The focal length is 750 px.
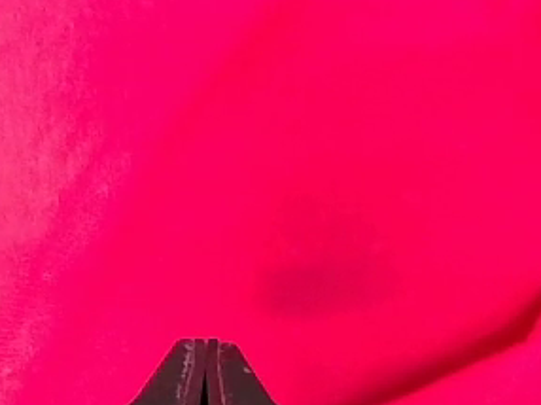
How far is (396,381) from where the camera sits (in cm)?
20.7

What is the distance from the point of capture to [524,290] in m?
0.209

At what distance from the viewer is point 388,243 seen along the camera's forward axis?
0.200 metres

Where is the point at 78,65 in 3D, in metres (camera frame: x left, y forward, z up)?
(0.047, 0.183, 0.034)

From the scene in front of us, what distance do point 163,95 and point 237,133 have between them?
0.068ft

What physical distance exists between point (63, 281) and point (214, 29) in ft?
0.244

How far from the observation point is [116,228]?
189mm

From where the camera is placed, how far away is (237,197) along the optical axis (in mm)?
191

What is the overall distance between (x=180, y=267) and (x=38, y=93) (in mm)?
56

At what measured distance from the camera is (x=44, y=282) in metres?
0.188

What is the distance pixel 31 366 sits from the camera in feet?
0.626

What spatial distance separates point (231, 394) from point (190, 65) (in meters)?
0.101

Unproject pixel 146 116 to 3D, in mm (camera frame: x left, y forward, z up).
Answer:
(31, 186, 21)

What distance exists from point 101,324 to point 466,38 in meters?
0.120

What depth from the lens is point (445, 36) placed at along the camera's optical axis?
0.647 ft

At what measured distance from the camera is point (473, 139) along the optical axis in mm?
202

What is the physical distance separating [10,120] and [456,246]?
0.395 ft

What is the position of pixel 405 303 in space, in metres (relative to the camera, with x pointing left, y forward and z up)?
(-0.036, 0.203, -0.027)
